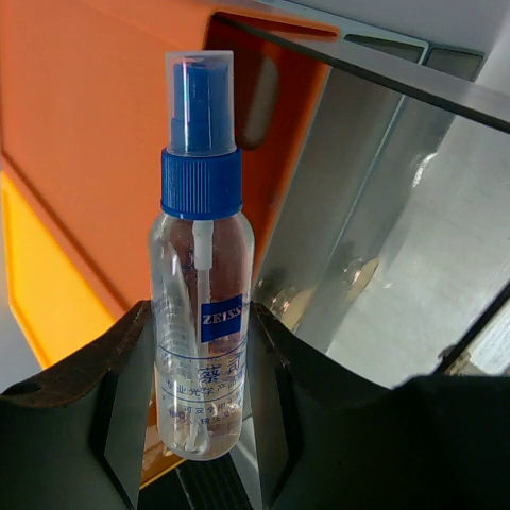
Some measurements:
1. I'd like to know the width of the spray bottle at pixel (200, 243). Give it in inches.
1.2 in.
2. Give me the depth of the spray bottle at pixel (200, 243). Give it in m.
0.120 m.
